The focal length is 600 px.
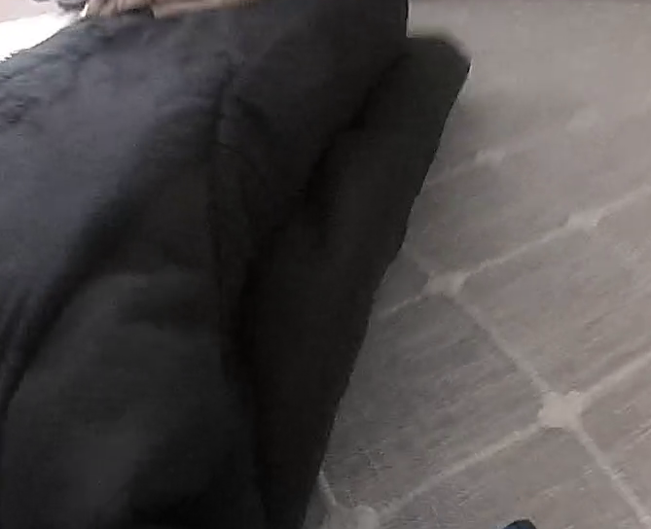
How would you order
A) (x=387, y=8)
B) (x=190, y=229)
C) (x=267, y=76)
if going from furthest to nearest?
1. (x=387, y=8)
2. (x=267, y=76)
3. (x=190, y=229)

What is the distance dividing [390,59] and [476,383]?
0.13 metres

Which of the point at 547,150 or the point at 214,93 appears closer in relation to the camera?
the point at 214,93

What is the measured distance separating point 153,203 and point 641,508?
0.14 metres

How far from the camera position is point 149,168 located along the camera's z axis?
0.450 feet

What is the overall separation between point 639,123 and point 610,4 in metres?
0.27

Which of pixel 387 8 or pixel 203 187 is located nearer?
pixel 203 187

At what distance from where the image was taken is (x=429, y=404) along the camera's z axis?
0.554ft

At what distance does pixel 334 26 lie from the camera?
0.23 m

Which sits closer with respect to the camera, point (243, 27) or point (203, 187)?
point (203, 187)

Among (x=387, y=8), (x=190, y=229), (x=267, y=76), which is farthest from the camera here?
(x=387, y=8)

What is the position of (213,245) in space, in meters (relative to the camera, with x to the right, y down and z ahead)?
(-0.024, -0.004, 0.129)

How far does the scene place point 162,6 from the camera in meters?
0.68

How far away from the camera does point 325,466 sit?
0.15m

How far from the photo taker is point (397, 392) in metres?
0.17

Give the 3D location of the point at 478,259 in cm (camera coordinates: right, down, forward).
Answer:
(5.6, -0.3, 21.9)

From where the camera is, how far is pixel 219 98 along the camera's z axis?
0.542 feet

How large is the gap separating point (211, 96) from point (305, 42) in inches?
2.28

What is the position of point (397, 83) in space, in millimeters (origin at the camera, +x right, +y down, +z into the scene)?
(28, -69, 220)

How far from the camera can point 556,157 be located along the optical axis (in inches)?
10.51

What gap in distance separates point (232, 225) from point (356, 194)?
0.141 feet

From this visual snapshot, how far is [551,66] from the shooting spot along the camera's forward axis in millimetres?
358
